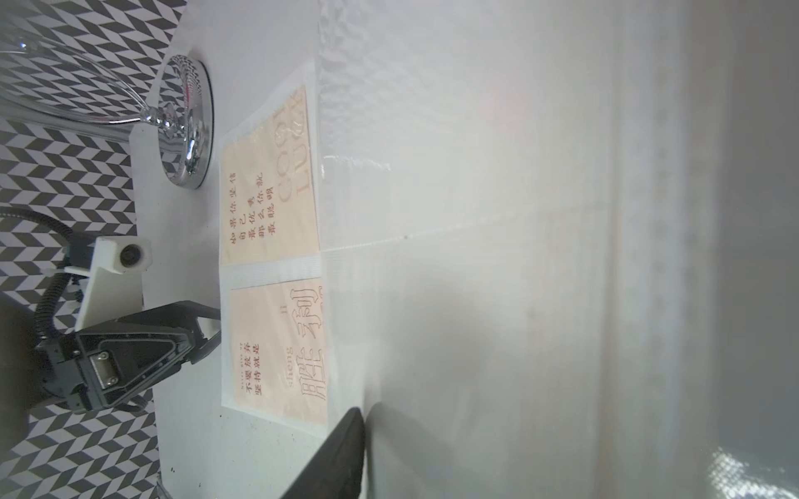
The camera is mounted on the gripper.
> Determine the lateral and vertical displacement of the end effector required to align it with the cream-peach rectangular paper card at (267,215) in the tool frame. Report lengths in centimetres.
left: 10.3 and up: 2.5
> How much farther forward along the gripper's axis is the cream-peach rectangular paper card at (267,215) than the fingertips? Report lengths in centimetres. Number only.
12.2
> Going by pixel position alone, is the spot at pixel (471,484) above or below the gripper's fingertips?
below
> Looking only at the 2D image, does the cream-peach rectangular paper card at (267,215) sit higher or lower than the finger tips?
higher
